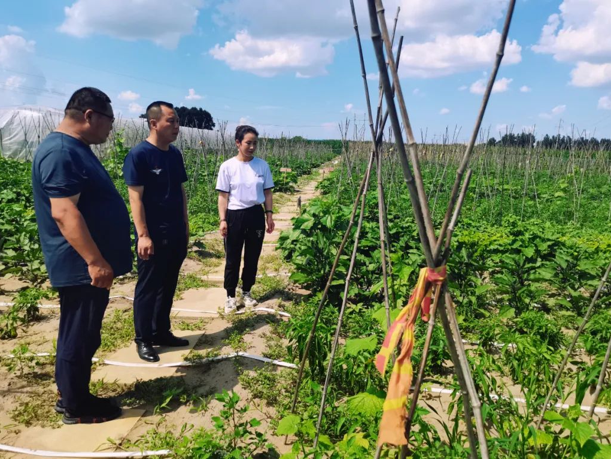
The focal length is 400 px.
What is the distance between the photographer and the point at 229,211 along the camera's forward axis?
12.8 feet

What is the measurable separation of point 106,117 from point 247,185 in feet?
5.23

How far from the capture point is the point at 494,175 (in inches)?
546

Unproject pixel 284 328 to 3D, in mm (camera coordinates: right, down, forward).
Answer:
(-190, 905, 3650)

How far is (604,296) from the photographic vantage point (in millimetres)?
4158

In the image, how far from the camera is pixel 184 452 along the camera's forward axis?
2065mm

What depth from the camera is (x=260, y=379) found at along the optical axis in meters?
2.86

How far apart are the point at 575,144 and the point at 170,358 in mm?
21103

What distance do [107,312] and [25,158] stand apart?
16217 millimetres

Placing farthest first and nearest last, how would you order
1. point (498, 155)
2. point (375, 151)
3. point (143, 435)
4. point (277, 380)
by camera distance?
point (498, 155) → point (277, 380) → point (143, 435) → point (375, 151)

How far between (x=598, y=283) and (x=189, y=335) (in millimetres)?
3941

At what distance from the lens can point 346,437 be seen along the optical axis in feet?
6.20

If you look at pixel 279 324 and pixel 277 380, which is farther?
pixel 279 324

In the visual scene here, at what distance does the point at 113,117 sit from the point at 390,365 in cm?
230

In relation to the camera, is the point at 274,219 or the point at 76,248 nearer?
the point at 76,248

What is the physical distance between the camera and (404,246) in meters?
4.11

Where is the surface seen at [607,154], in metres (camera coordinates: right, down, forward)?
(14.35, -3.54, 18.90)

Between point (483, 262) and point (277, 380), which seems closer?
point (277, 380)

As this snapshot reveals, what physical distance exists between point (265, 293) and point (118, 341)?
168cm

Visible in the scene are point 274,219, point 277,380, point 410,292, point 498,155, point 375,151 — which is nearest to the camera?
point 375,151

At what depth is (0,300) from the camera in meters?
4.17

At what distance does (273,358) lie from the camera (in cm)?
321

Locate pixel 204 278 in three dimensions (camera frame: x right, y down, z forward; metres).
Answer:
(-1.32, 0.65, 5.25)
